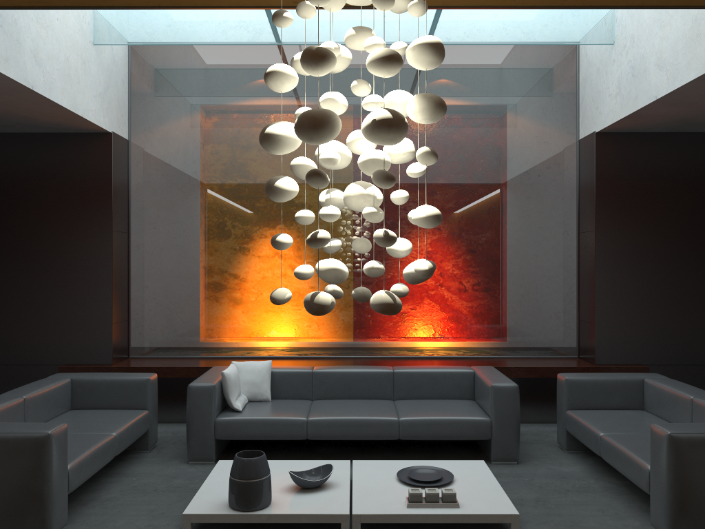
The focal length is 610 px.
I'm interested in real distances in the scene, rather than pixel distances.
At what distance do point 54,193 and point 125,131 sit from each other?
1024 mm

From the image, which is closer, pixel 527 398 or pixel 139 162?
pixel 527 398

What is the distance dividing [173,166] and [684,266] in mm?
5527

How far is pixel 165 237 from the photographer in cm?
677

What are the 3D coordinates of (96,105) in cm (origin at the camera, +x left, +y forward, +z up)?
(249, 593, 154)

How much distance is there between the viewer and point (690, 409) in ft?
14.9

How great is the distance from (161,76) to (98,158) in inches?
47.5

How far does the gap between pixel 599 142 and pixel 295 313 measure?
368cm

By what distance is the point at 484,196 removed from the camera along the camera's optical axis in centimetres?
677

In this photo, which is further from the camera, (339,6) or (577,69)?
(577,69)

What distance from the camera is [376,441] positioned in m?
5.65

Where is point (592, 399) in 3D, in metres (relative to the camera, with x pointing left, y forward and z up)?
(-2.08, 5.29, -1.17)

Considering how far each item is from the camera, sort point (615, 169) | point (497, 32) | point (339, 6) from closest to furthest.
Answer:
point (339, 6)
point (497, 32)
point (615, 169)

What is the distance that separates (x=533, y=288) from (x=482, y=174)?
1.38 m

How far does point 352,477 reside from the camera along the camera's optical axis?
14.0 ft

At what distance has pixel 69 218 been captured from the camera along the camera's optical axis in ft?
20.7

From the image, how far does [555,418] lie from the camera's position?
6.29 meters

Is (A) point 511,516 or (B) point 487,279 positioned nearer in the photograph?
(A) point 511,516

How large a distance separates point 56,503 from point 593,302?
16.9 feet

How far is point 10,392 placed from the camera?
4658 millimetres

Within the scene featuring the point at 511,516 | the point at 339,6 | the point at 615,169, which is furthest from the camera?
the point at 615,169

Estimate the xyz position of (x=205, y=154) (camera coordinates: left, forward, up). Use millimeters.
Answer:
(1630, 6771, 1218)

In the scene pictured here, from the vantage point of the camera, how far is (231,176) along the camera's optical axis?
6.77 meters
